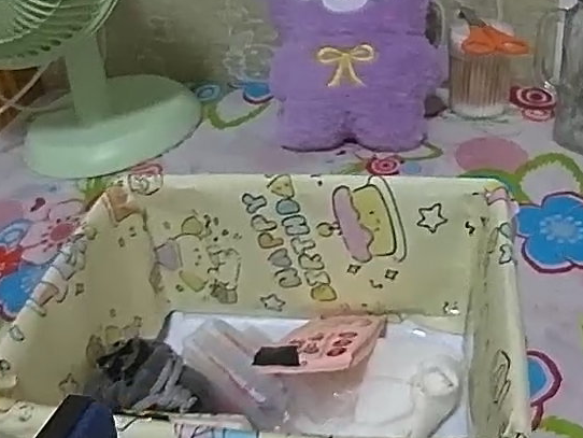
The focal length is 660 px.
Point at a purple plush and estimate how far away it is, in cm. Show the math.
Location: (357, 66)
Opposite edges: (273, 23), (425, 19)
Size in the image = sqrt((425 - 273)^2 + (23 - 19)^2) = 152 px
True size: about 12.5 cm
Depth = focal length * true size / size in the image = 660 * 12.5 / 152 = 54.3 cm
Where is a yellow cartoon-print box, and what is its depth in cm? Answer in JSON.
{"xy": [250, 245], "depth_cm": 33.4}
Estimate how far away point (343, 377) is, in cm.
27.6
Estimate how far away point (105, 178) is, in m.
0.530
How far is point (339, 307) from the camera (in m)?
0.348
